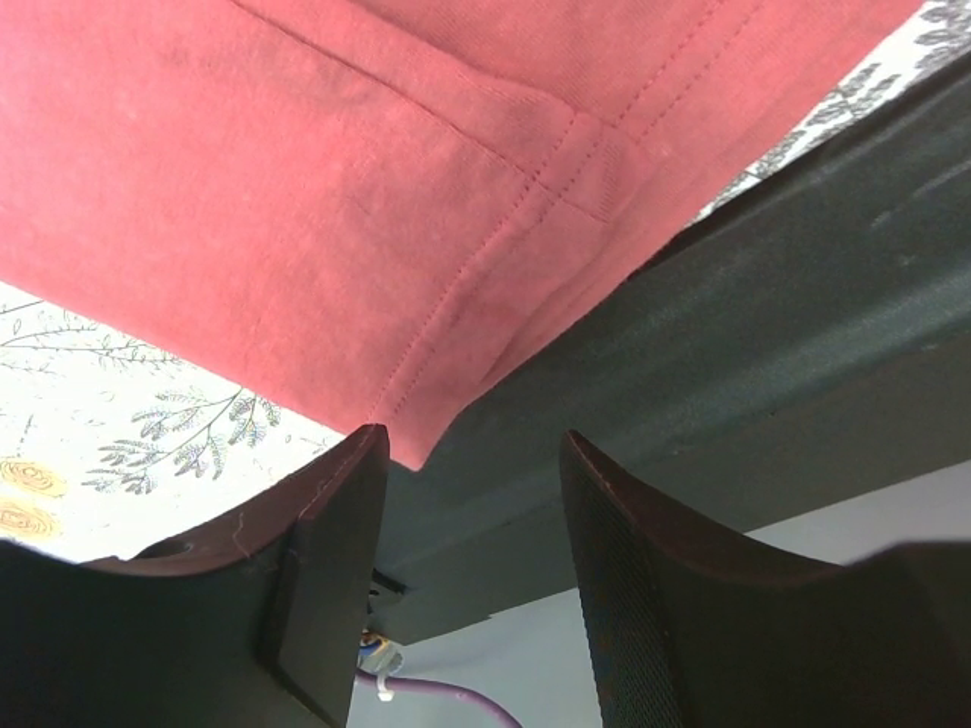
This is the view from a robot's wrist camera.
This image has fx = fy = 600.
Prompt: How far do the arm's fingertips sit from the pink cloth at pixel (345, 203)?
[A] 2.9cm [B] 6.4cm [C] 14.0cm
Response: [B] 6.4cm

